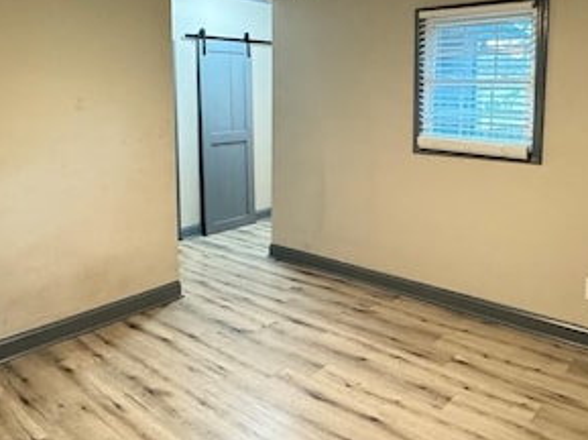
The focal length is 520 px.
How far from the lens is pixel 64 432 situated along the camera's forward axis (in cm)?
239

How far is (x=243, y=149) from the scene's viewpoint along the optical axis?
5575 millimetres

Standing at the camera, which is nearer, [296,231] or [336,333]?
[336,333]

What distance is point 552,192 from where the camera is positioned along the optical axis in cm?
299

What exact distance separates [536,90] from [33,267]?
305cm

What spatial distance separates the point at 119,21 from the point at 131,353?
1.97m

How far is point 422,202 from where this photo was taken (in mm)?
3594

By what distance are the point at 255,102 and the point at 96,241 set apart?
9.34 feet

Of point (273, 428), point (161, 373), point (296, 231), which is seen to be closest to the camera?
point (273, 428)

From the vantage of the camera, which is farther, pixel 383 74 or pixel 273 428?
pixel 383 74

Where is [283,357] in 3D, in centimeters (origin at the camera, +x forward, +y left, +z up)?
(300, 6, -73)

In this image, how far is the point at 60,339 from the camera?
319 cm

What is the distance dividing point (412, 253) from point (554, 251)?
95 cm

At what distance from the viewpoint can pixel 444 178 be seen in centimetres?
344

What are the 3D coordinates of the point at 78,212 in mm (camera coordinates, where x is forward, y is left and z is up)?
(3151, 1306, 64)

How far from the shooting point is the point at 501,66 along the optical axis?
10.0 feet

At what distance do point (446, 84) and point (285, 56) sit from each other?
55.3 inches

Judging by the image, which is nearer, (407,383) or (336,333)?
(407,383)

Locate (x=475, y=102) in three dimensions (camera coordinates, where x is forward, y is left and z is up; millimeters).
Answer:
(3218, -1143, 756)

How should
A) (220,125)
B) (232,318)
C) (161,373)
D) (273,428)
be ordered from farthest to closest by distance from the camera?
(220,125)
(232,318)
(161,373)
(273,428)

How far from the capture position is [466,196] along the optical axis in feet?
11.0

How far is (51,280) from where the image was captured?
311cm

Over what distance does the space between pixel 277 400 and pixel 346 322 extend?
924 millimetres
